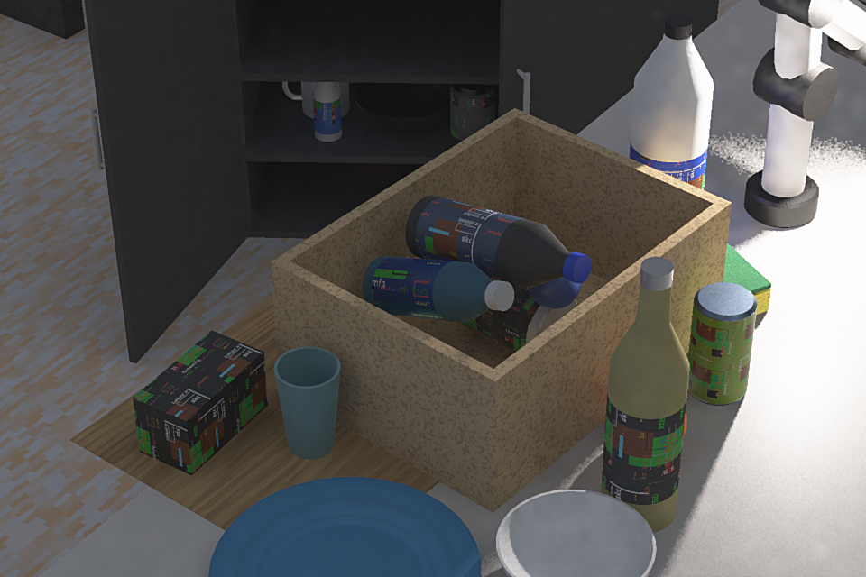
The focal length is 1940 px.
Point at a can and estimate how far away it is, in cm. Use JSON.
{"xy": [721, 343], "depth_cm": 202.2}
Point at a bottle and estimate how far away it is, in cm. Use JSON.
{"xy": [647, 405], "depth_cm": 182.0}
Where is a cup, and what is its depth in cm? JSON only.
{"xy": [308, 399], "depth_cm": 195.0}
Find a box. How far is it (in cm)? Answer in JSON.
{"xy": [200, 402], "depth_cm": 196.6}
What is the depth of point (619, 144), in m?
2.50
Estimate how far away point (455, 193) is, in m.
2.19
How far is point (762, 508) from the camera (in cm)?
194.8
